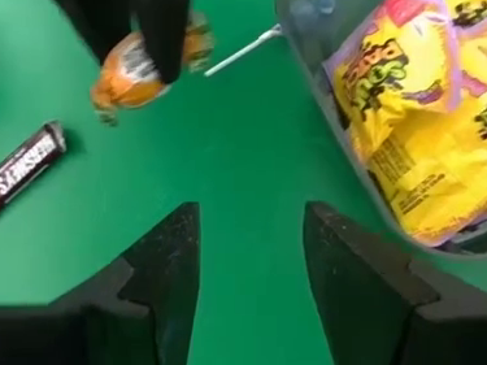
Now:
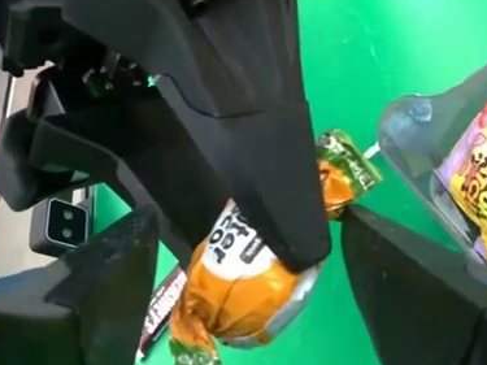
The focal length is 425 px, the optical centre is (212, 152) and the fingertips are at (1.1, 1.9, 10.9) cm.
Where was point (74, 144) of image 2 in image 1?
out of view
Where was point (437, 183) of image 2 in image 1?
[322, 74]
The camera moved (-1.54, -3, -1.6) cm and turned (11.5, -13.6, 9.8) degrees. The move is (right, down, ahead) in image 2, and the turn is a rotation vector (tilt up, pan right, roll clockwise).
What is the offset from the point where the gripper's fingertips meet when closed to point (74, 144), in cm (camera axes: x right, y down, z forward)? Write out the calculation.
Match in image 1: out of view, so can't triangulate
Depth by eye ≈ 12.3 cm
Right of the camera = (x - centre x) * depth / focal length = (74 - 212) * 12.3 / 425 = -4.0 cm
Down from the camera = (y - centre y) * depth / focal length = (144 - 152) * 12.3 / 425 = -0.2 cm
From the fingertips = (right, down, depth) - fingertips = (-4.0, -0.2, 12.3) - (1.1, 1.9, 10.9) = (-5.1, -2.1, 1.4) cm
Between the fingers? no
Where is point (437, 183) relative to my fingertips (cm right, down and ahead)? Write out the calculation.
Match in image 1: (322, 74)
Lens distortion: small
With the camera's turn undone = (322, 74) rotated by (-11.5, 13.6, -9.8) degrees = (426, 129)
Shift in y = 129 - 183 = -54 px
Pixels from centre = 129 - 152 = -23 px
Depth = (focal length * move down - pixels from centre * move ahead) / shift = (425 * (-3) - (-23) * (-1.6)) / (-54) = (-1275 - 36.8) / (-54) = -1311.8 / (-54) = 24.3 cm
Right of the camera = (x - centre x) * depth / focal length = (437 - 212) * 24.3 / 425 = 12.9 cm
Down from the camera = (y - centre y) * depth / focal length = (183 - 152) * 24.3 / 425 = 1.8 cm
From the fingertips = (right, down, depth) - fingertips = (12.9, 1.8, 24.3) - (1.1, 1.9, 10.9) = (11.8, -0.1, 13.4) cm
Between the fingers? no
